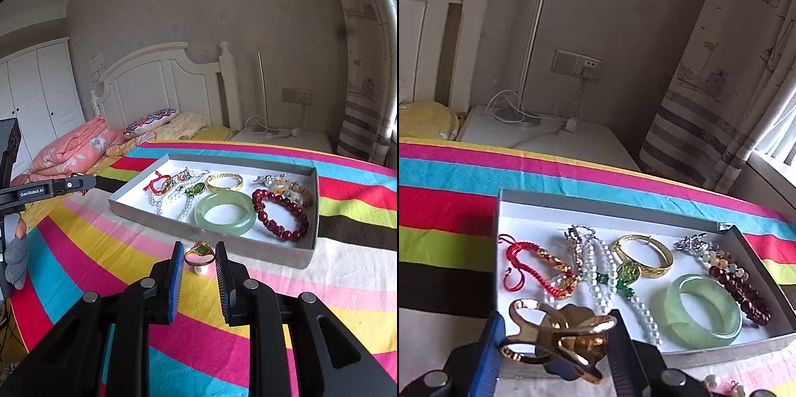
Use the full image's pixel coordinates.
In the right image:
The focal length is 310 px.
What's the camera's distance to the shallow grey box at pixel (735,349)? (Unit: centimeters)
21.1 cm
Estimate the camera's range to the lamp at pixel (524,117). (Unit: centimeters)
100.4 cm
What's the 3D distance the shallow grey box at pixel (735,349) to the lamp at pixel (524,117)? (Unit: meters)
0.950 m
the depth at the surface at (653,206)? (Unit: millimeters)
419 mm
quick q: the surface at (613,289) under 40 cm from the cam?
yes
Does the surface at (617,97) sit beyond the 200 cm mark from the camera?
no
